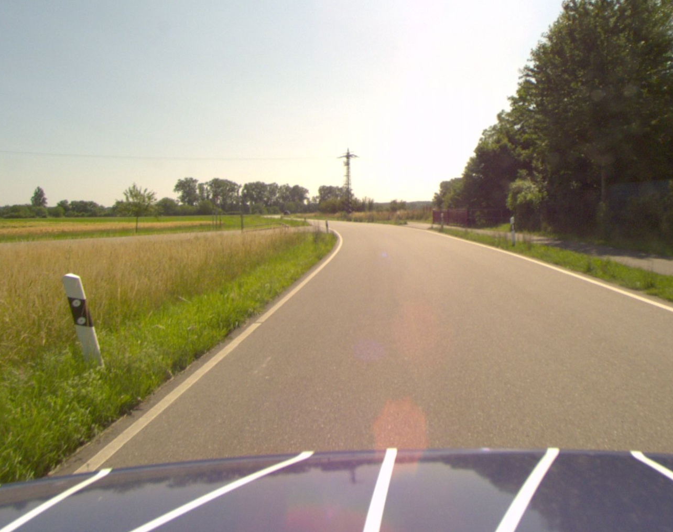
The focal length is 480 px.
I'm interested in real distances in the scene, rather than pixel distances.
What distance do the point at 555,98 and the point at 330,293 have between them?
56.5 feet

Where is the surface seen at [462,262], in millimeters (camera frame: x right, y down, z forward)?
(3746, -120, 13766)

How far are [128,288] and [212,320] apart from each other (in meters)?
3.27

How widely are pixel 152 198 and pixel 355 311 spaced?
127ft

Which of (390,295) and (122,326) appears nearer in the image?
(122,326)

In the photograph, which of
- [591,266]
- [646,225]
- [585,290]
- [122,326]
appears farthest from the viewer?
[646,225]

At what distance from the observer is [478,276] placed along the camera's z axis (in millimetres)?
10774

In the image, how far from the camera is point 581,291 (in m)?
8.41

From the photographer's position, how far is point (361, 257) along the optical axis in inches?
644

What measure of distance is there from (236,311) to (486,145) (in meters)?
30.0

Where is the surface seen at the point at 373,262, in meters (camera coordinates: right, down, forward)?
(1.22, -0.15, 14.90)

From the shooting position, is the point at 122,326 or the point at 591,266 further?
the point at 591,266

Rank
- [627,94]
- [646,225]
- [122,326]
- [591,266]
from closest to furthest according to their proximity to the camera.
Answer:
[122,326]
[591,266]
[646,225]
[627,94]

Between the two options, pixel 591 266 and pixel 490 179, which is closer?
pixel 591 266

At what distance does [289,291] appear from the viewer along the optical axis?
10.1 meters

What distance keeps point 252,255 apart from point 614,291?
10.3 meters

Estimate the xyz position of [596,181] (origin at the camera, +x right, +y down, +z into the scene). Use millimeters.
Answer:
(15283, -4847, 25973)

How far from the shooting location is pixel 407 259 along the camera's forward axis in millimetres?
14997

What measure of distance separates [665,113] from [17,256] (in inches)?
917

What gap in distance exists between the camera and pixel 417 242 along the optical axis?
22.0 metres

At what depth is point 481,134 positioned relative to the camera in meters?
36.8

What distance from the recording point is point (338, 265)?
1428 cm

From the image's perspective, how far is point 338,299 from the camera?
906cm
